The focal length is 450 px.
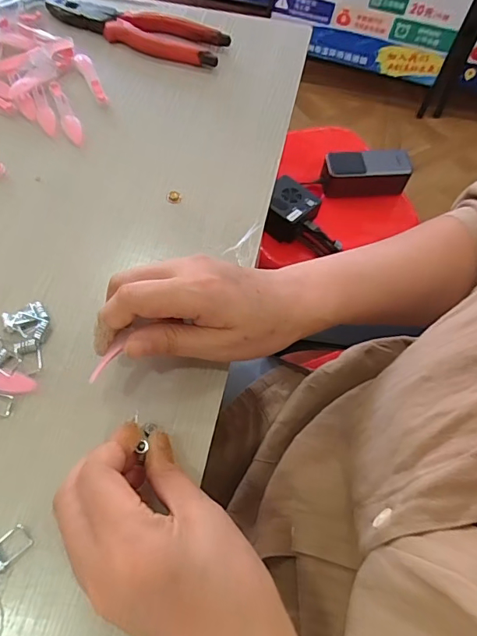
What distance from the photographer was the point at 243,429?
41.1cm

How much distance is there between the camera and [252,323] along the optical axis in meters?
0.255

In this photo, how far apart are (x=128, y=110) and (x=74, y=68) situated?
0.076m

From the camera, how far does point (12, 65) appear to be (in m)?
0.396

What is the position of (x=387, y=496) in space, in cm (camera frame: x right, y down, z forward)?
(6.9, 8.6, 22.4)

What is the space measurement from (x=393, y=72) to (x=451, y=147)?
0.974 ft

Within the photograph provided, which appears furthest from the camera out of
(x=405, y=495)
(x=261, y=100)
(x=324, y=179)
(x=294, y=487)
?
(x=324, y=179)

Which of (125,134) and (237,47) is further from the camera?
(237,47)

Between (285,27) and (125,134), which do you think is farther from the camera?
(285,27)

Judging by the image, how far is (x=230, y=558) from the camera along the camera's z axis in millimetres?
197

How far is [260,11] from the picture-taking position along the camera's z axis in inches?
63.32

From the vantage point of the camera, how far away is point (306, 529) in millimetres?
293

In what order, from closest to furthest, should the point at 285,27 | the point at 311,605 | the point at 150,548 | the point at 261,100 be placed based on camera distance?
the point at 150,548 < the point at 311,605 < the point at 261,100 < the point at 285,27

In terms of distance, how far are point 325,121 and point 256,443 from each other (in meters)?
1.411

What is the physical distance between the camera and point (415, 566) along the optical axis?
7.15 inches

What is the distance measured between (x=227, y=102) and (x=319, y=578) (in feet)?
1.250

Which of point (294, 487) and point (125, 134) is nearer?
point (294, 487)

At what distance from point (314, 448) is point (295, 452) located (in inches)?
0.59

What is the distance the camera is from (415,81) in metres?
1.506

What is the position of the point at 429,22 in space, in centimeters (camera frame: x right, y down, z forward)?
(53.5, -84.4, 141.1)

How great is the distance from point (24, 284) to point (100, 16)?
0.974ft

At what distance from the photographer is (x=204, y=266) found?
252mm

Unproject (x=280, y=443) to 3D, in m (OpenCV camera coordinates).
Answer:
(0.033, 0.108, 0.388)
